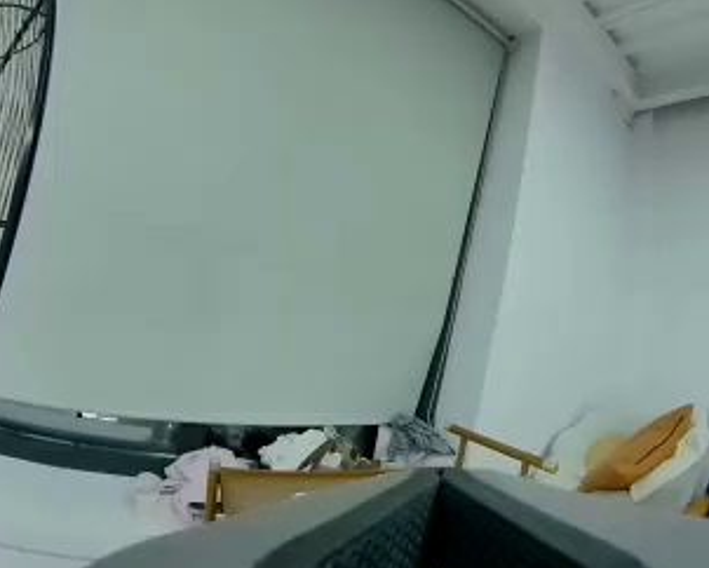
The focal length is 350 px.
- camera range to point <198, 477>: 96 cm
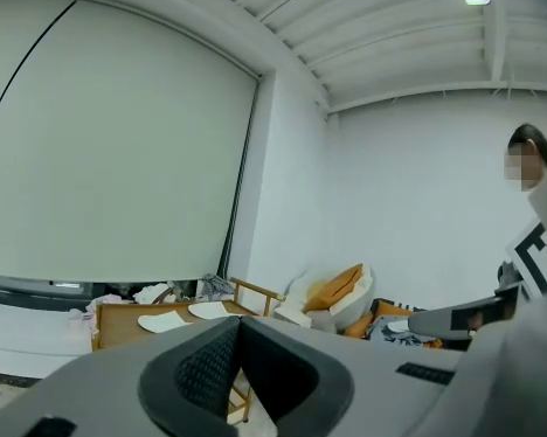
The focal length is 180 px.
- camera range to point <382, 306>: 139 cm
